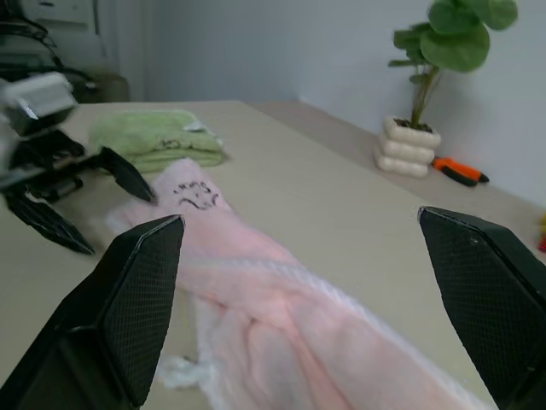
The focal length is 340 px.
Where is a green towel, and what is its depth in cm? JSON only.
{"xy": [150, 138], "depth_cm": 44.2}
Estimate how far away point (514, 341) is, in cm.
6.2
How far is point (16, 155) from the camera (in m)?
0.271
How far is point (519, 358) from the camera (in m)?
0.061
